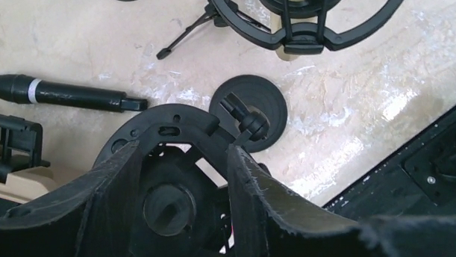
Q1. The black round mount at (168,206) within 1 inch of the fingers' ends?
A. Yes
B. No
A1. B.

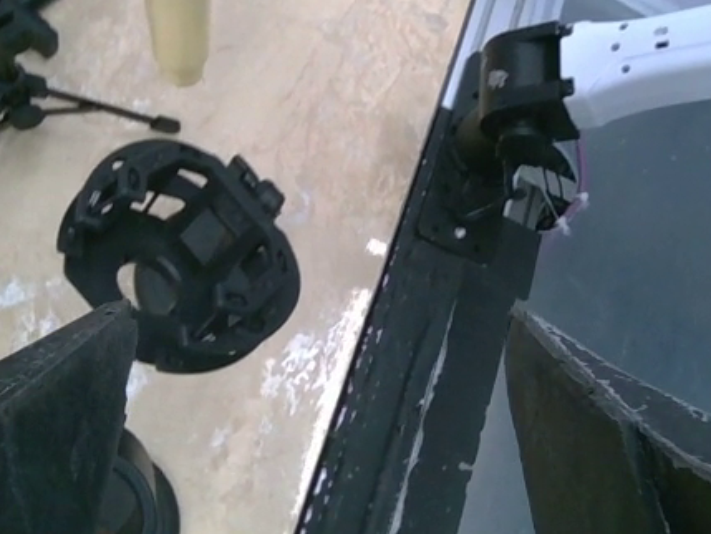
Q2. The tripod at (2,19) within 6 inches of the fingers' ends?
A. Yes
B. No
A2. B.

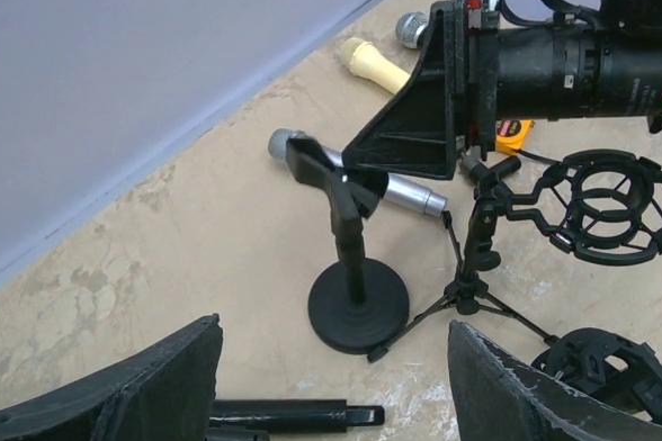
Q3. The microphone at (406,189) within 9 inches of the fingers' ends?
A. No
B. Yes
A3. A.

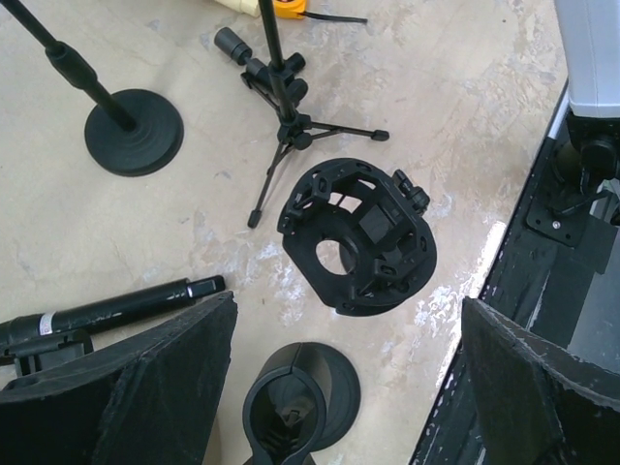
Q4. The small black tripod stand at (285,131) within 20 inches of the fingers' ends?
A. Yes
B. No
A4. A.

